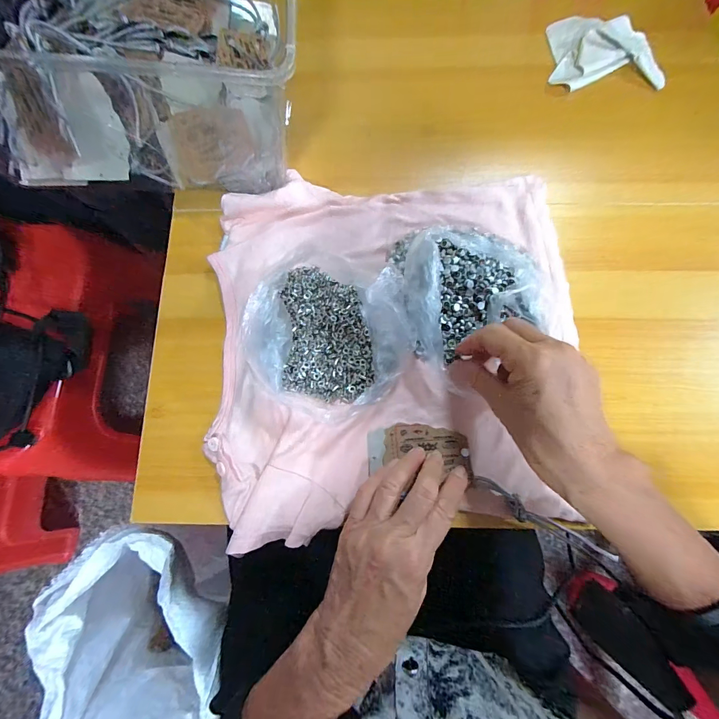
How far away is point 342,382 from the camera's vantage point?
30.7 cm

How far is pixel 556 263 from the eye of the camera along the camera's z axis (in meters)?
0.326

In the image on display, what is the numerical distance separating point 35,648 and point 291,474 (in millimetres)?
407

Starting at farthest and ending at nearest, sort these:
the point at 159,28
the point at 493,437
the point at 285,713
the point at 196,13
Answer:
the point at 196,13 > the point at 159,28 > the point at 493,437 > the point at 285,713

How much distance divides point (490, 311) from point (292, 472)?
219mm

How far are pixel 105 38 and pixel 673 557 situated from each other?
602 millimetres

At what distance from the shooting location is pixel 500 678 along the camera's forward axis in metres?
0.269

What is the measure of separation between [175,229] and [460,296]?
289 millimetres

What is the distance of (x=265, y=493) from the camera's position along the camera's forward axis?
0.287 meters

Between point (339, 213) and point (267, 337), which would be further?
point (339, 213)

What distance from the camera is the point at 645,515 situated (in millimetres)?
202

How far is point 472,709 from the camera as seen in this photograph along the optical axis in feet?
0.731

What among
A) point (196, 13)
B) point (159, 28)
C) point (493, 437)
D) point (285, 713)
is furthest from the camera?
point (196, 13)

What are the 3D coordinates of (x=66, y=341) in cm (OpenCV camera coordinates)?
(-33.5, -2.1, 39.6)

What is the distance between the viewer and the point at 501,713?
22.8cm

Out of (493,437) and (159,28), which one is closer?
(493,437)

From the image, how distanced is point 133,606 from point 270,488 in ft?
1.571

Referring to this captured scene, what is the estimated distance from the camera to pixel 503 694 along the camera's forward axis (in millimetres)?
249

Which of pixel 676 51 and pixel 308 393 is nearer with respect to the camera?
pixel 308 393

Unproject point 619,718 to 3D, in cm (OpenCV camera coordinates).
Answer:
(38.9, 53.8, 51.9)

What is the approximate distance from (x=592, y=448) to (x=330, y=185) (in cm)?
37.9

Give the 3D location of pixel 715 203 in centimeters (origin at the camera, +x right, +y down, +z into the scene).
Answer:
(37.2, -16.3, 36.1)

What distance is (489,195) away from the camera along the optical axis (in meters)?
0.343
